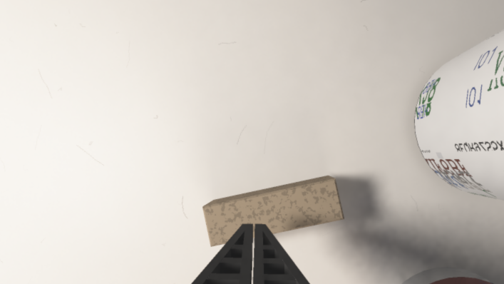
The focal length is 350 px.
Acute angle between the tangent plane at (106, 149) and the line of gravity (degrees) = 90
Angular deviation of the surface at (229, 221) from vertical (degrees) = 90
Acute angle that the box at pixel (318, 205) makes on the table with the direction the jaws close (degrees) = 13
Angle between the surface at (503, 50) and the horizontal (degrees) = 90
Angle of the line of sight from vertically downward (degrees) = 6
